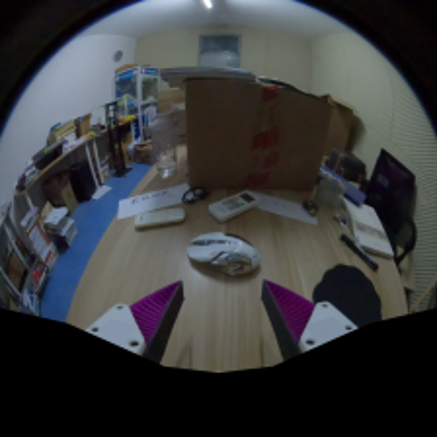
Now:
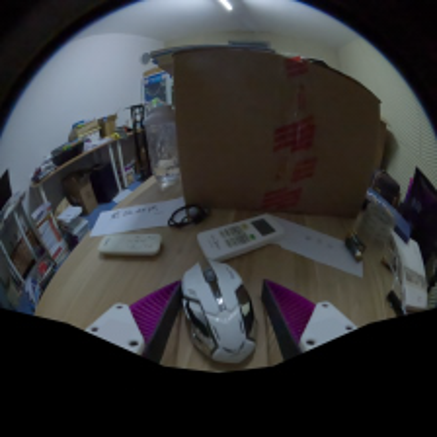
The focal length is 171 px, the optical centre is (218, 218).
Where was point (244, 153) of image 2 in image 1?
[232, 151]
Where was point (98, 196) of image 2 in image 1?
[78, 195]
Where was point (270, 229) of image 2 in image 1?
[251, 199]
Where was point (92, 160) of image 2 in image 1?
[69, 161]
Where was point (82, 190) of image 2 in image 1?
[63, 191]
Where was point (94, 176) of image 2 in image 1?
[73, 176]
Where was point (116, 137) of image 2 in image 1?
[92, 136]
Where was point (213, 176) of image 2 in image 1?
[211, 167]
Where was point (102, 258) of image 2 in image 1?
[139, 231]
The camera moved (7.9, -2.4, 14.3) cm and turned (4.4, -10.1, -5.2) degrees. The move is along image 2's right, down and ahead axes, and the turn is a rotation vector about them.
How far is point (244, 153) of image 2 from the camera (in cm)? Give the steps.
In image 1: (232, 151)
Lens distortion: small
Corrected for the turn = (232, 151) rotated by (-4.4, 10.1, 5.2) degrees = (268, 167)
Parallax in x = 268 - 244 = 24 px
Pixels from centre = 268 - 218 = 50 px
Depth = (focal length * move right - pixels from centre * move ahead) / parallax = (171 * 7.9 - 50 * 14.3) / 24 = (1350.9 - 715) / 24 = 635.9 / 24 = 26.5 cm
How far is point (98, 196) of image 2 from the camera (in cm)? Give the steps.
In image 1: (78, 195)
Lens distortion: too large to triangulate
Estimated depth: about 177.8 cm
